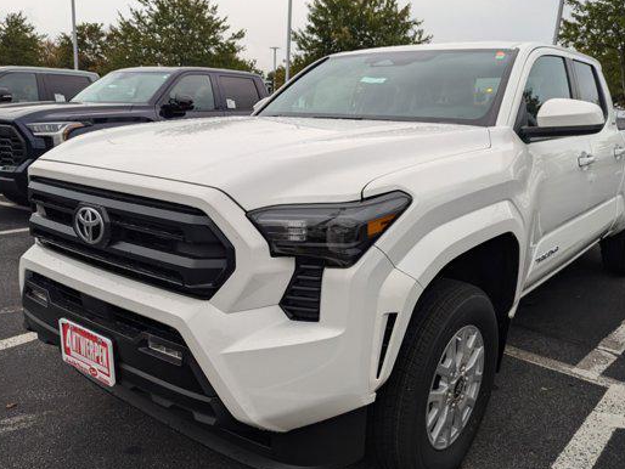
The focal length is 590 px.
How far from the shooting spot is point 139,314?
73.8 inches

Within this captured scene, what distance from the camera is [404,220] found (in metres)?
1.84

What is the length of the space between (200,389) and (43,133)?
553 cm

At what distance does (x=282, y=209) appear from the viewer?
1.75 meters

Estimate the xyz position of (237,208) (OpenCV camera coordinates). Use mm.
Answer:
(-219, -77, 1728)

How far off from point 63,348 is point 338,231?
1216 mm

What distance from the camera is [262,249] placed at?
67.1 inches

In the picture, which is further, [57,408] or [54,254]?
[57,408]

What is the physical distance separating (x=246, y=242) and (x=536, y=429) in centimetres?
182

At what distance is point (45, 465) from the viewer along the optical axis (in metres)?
2.43

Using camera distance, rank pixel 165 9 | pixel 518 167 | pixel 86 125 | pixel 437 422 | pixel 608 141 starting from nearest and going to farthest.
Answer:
pixel 437 422 < pixel 518 167 < pixel 608 141 < pixel 86 125 < pixel 165 9

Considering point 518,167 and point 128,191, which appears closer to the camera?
point 128,191

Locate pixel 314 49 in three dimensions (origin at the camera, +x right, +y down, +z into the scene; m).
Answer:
(0.10, -8.91, 28.24)

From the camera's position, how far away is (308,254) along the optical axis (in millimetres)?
1714

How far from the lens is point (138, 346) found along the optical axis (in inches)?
74.9

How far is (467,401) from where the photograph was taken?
2.31m

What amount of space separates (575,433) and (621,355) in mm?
1111

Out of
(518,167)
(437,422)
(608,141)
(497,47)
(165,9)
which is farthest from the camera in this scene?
(165,9)

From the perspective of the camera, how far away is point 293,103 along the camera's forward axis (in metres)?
3.58

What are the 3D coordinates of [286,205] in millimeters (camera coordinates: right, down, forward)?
(-77, -85, 1753)

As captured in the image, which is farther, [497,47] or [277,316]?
[497,47]

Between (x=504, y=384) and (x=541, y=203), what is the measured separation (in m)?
1.01

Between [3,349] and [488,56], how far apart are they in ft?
10.6
